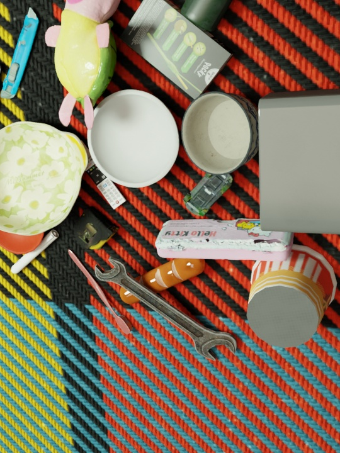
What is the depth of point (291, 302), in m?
0.775
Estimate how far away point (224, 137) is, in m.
0.787
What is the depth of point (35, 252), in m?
1.058
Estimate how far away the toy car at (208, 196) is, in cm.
87.7
